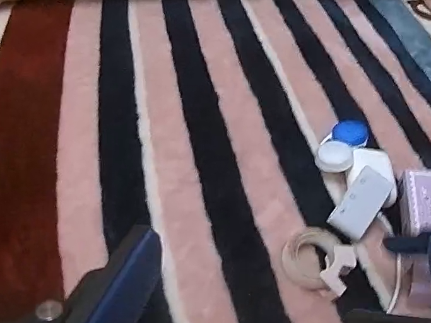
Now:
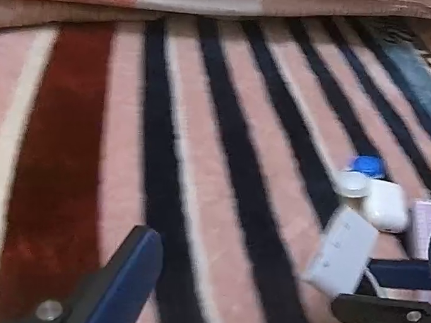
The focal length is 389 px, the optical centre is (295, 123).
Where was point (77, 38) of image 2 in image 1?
[32, 17]
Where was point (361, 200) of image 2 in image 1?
[344, 175]
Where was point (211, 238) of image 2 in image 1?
[176, 232]
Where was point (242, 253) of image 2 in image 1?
[210, 248]
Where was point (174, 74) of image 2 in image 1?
[134, 45]
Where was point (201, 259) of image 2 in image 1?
[166, 258]
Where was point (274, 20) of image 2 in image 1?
out of view
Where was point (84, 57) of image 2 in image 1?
[38, 36]
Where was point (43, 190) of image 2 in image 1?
out of view
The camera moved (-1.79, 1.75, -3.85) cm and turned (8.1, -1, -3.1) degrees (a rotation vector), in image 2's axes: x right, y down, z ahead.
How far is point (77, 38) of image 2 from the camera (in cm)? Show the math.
Same point in image 1: (32, 17)
Lens distortion: too large to triangulate
Estimated depth ≈ 38.1 cm
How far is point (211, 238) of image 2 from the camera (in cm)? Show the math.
Same point in image 1: (176, 232)
Lens distortion: too large to triangulate
Estimated depth ≈ 26.7 cm
